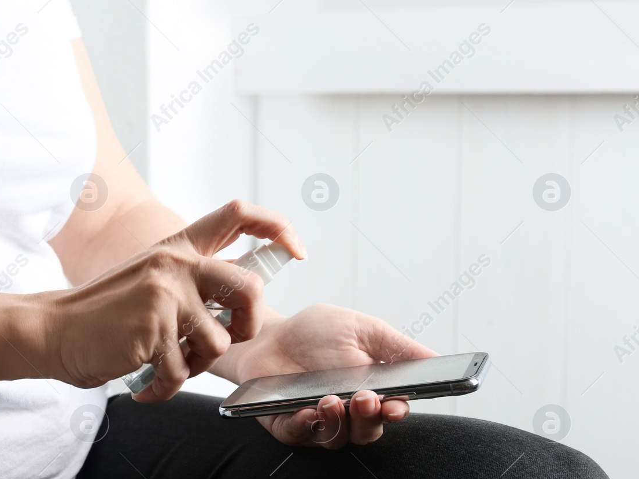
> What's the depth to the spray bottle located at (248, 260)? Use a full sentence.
The distance from the camera to the spray bottle located at (248, 260) is 56.8 cm.
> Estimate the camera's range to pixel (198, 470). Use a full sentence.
Looking through the camera, pixel (198, 470) is about 65.0 cm away.
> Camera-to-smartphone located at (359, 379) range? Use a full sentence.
The smartphone located at (359, 379) is at a depth of 60.9 cm.
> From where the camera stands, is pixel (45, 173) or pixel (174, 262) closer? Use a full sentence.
Of the two, pixel (45, 173) and pixel (174, 262), the one nearest the camera is pixel (174, 262).
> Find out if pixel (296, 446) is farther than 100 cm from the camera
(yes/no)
no
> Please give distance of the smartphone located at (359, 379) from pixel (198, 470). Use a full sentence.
From the smartphone located at (359, 379) to pixel (198, 470) it is 11.3 cm.
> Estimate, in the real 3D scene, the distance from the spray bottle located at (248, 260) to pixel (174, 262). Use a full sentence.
The 3D distance between the spray bottle located at (248, 260) and pixel (174, 262) comes to 6.5 cm.
